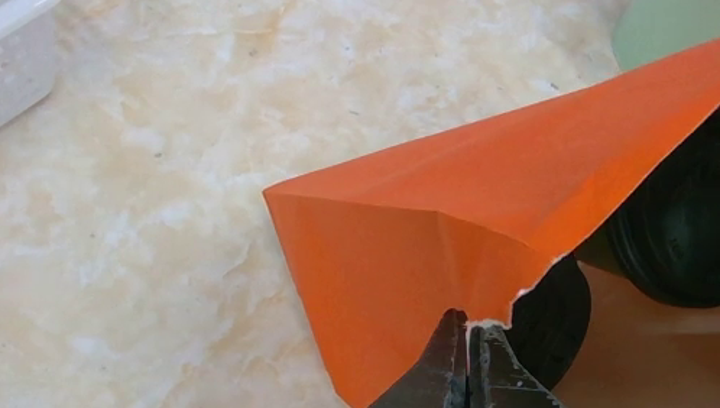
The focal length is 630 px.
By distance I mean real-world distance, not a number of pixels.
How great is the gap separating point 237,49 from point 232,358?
8.65 inches

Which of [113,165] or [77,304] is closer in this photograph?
[77,304]

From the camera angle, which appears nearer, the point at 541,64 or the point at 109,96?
the point at 109,96

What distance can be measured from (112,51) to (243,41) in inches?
3.34

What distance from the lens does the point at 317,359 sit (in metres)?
0.369

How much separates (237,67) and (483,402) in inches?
15.95

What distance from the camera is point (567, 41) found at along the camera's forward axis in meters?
0.499

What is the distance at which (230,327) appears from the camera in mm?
376

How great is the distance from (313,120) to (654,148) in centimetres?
32.9

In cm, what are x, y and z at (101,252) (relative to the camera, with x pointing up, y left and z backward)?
(-2.9, 14.7, -39.3)

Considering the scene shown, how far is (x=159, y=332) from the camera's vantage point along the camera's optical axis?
0.373 meters

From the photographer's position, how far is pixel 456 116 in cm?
45.6

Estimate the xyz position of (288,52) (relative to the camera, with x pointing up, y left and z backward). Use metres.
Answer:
(0.107, 0.048, -0.470)

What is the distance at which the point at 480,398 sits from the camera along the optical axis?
0.301 ft

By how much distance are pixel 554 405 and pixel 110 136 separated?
395 millimetres

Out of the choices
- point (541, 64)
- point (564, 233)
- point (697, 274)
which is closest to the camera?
point (564, 233)

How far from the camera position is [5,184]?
409mm

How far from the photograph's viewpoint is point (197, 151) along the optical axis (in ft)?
1.405

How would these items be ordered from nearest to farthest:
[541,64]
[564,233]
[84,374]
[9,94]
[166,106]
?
1. [564,233]
2. [84,374]
3. [9,94]
4. [166,106]
5. [541,64]

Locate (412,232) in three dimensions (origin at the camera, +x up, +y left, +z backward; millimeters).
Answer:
(-8, -15, -177)

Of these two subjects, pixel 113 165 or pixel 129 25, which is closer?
pixel 113 165

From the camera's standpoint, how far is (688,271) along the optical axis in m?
0.229

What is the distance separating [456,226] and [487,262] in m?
0.015
